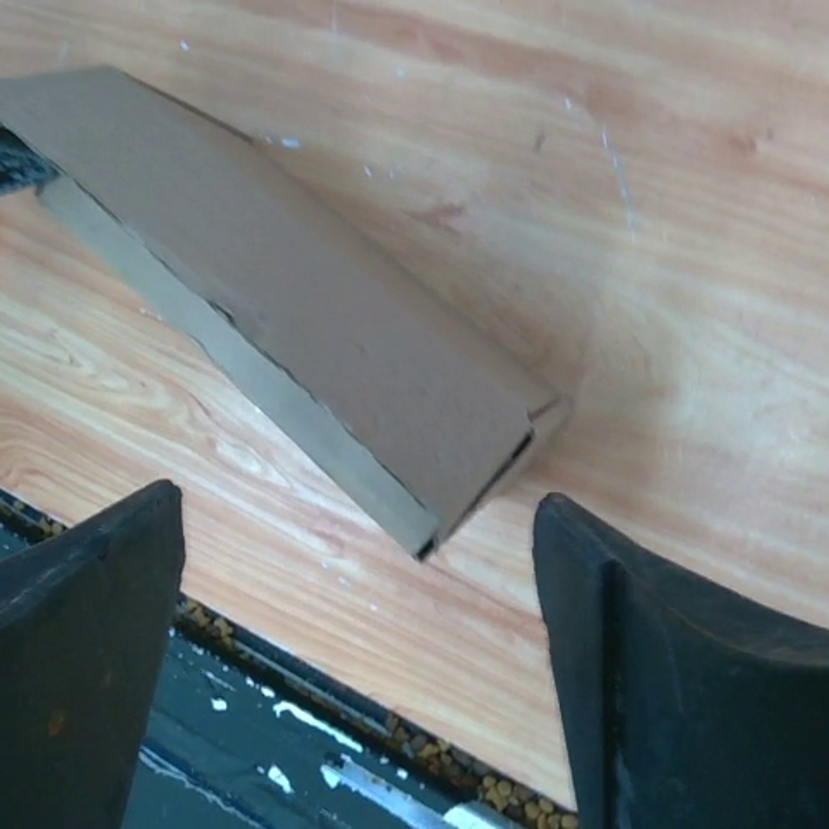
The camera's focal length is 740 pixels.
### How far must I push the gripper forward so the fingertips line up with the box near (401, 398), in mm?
43

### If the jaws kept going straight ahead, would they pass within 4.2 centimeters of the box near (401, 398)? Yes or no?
Yes.

